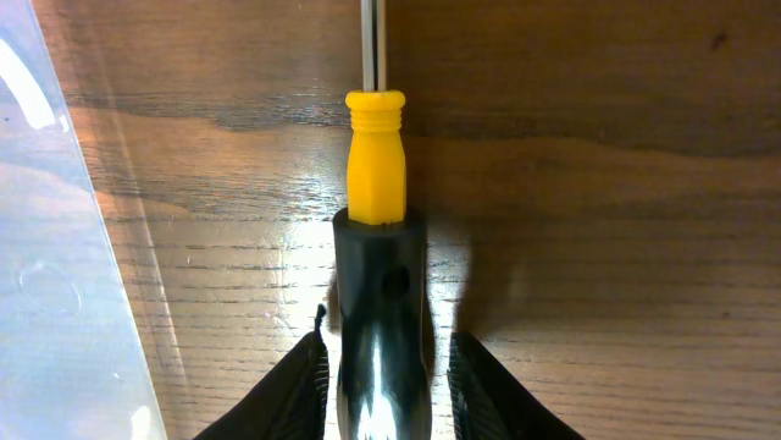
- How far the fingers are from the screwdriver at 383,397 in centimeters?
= 1.2
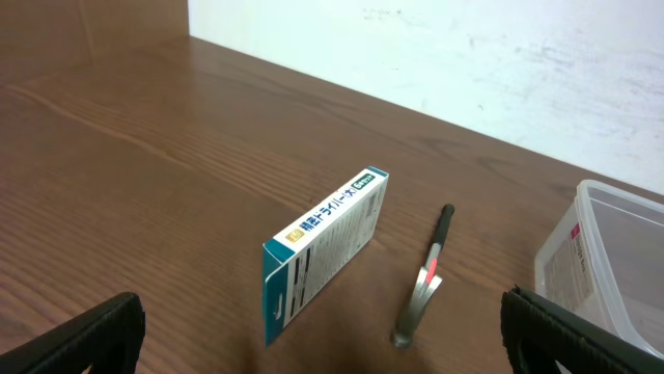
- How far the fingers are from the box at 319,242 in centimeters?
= 13.5
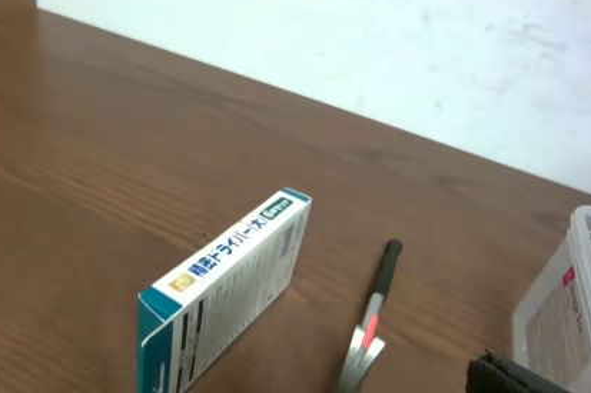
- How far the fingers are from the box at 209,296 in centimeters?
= 13.1
